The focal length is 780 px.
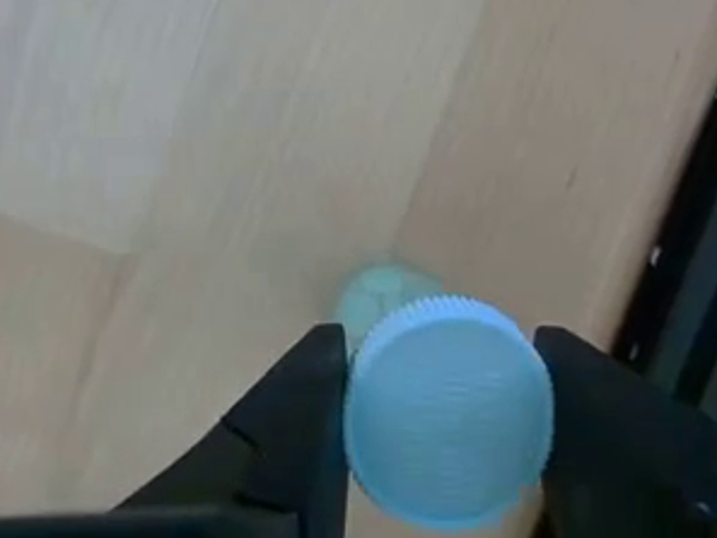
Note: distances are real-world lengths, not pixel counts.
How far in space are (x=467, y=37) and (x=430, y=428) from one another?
8.7 cm

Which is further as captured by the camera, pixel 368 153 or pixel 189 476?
pixel 368 153

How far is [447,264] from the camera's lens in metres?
0.156

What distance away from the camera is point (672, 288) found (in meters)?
0.160

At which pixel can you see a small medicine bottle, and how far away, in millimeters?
(445,408), 90 millimeters

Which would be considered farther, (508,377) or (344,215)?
(344,215)

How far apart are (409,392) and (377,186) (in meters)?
0.070

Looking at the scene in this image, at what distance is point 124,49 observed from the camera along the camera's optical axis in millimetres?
146

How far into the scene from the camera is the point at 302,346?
0.316 feet

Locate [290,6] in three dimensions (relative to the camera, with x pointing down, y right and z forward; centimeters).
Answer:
(-5.0, -1.3, 14.6)

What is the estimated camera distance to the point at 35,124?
147 mm

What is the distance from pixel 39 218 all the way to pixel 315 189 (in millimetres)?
53

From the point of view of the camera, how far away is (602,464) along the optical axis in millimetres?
76

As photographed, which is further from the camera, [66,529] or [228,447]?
[228,447]

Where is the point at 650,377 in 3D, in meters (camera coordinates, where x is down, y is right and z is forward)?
(0.022, 0.060, 0.161)

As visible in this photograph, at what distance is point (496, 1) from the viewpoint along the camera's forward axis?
148 mm

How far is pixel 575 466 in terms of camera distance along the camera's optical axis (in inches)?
3.26
